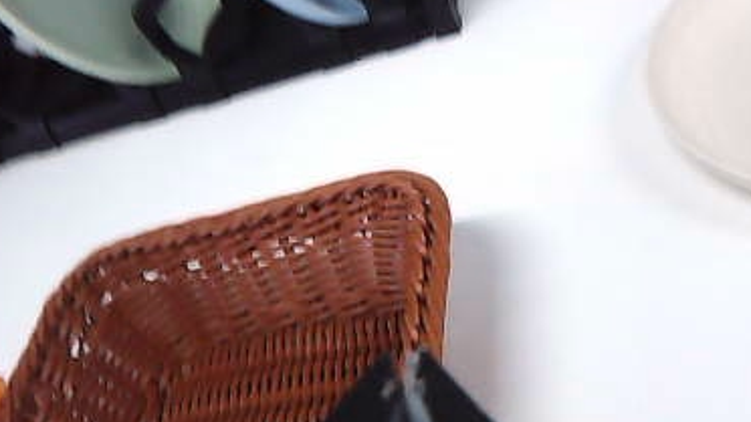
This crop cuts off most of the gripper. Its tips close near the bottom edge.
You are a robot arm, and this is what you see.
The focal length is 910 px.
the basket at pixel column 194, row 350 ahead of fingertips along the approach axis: 0.275 m
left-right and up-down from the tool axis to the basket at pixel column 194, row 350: Left 0.101 m, then down 0.151 m
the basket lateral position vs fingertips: Left 0.101 m
